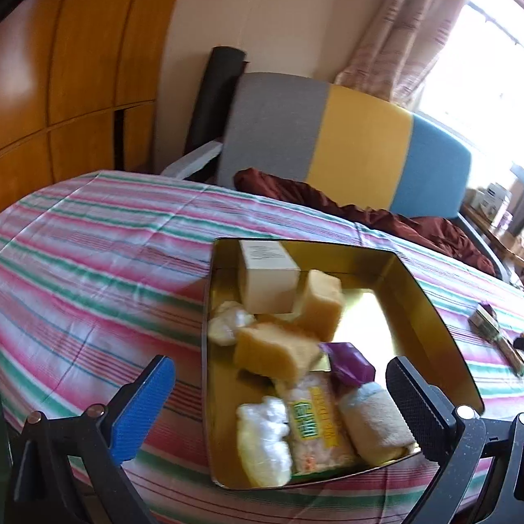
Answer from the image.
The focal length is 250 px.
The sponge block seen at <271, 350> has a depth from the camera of 20.3 cm.
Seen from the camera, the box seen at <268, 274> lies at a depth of 24.1 cm.
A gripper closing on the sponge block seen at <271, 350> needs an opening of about 7.0 cm.
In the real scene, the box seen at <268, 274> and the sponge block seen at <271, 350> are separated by 7.4 cm, point to point.
